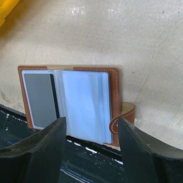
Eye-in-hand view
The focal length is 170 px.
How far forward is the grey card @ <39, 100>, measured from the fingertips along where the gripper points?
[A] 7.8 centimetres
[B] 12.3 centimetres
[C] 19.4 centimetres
A
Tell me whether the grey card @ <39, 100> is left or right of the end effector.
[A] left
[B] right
A
